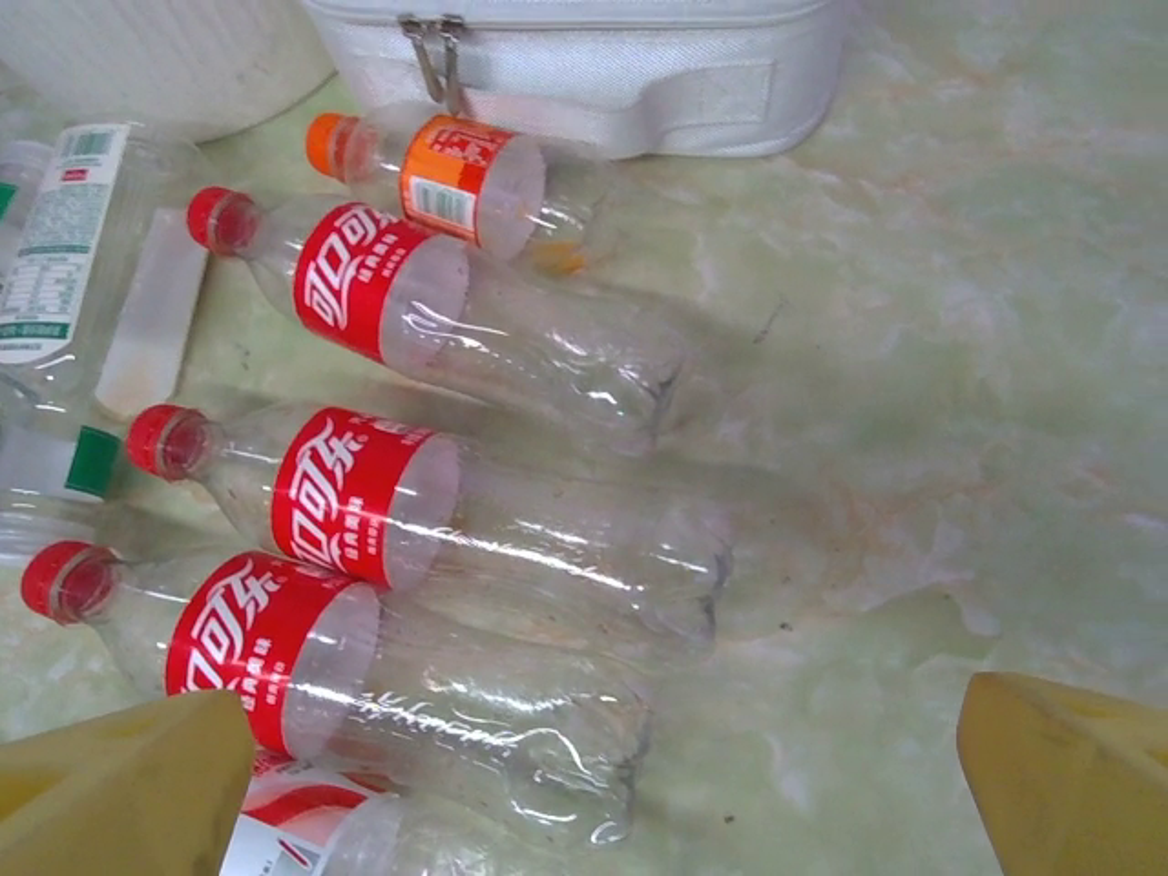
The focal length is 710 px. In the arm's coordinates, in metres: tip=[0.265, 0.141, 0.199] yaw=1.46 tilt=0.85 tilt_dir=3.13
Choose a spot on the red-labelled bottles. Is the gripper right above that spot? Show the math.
Red-labelled bottles: at (365, 285)
Where the gripper would land: (660, 734)
Gap right in the image: about -0.103 m
Gap up in the image: about 0.165 m
Image right, in the arm's axes = (cos(yaw), sin(yaw)) = (cos(1.46), sin(1.46)) = (0.111, 0.994)
Image up, in the arm's axes = (-sin(yaw), cos(yaw)) = (-0.994, 0.111)
Move = gap right * image right + gap up * image up = -0.103 * (0.111, 0.994) + 0.165 * (-0.994, 0.111) = (-0.175, -0.084) m
Goal = tip + move = (0.265, 0.141) + (-0.175, -0.084) = (0.090, 0.057) m
Length of the move = sqrt((-0.175)^2 + (-0.084)^2) = 0.194 m
Lined up (within 0.02 m)? 0.194 >= 0.02, so no
